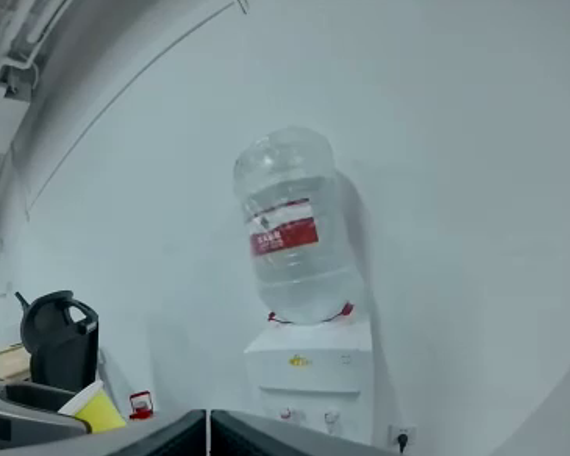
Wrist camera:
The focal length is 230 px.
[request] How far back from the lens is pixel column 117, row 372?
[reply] About 987 millimeters.
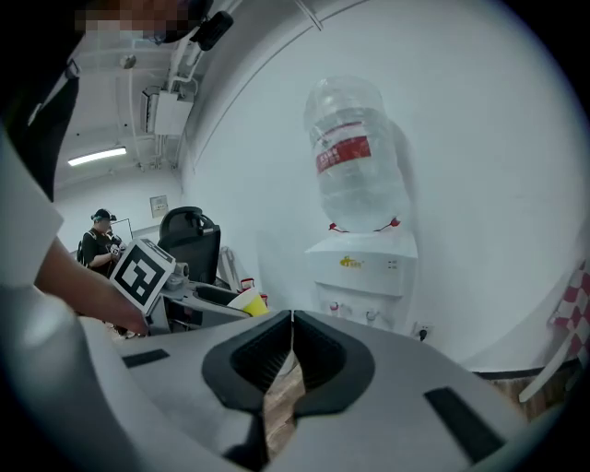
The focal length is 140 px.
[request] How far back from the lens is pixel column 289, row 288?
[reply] About 939 millimeters.
